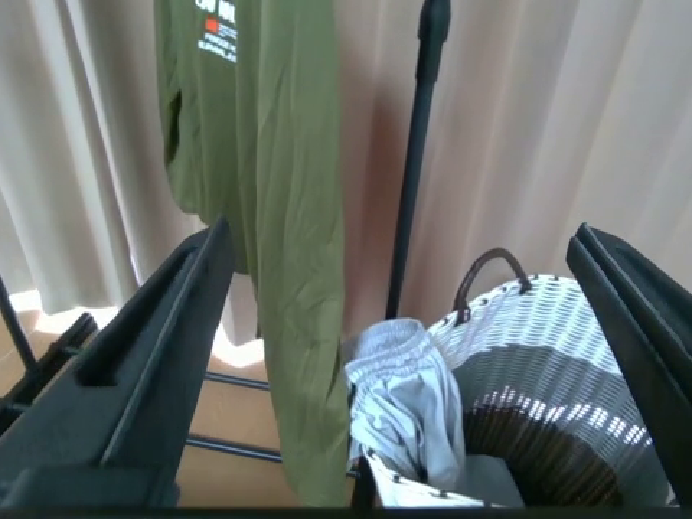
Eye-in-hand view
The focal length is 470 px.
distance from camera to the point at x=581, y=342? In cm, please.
80.0
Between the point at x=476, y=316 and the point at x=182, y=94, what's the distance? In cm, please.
56.5
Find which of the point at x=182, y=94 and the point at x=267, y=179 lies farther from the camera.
point at x=182, y=94
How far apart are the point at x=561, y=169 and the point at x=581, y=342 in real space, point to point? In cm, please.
30.7
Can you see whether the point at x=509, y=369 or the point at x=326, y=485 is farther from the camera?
point at x=509, y=369
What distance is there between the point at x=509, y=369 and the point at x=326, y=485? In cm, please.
45.9
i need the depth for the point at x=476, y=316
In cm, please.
67.0
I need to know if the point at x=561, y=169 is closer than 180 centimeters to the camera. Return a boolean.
True
